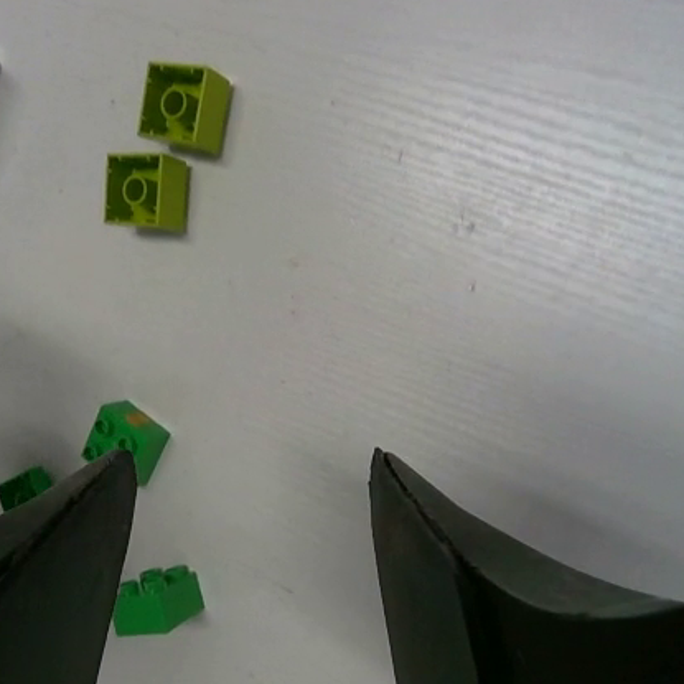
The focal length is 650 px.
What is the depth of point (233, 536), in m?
0.31
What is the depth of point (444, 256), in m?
0.25
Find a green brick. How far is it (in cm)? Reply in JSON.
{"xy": [185, 96], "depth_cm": 27.4}
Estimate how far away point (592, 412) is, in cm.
23.6
